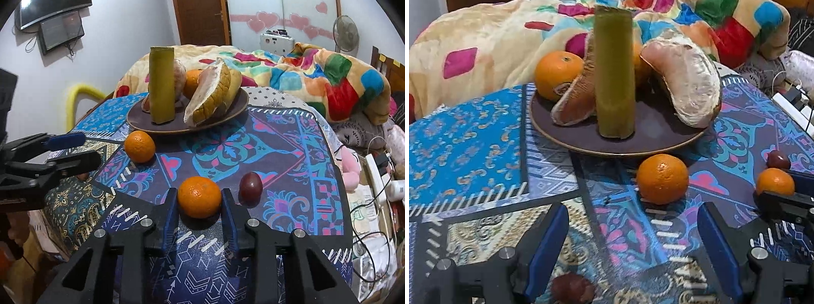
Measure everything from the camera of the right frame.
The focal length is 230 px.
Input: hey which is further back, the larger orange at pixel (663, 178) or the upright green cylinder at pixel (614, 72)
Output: the upright green cylinder
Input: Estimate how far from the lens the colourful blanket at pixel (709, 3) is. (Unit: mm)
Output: roughly 644 millimeters
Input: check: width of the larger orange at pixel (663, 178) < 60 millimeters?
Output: yes
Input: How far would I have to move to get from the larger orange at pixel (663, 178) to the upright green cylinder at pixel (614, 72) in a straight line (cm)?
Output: roughly 9.1 centimeters
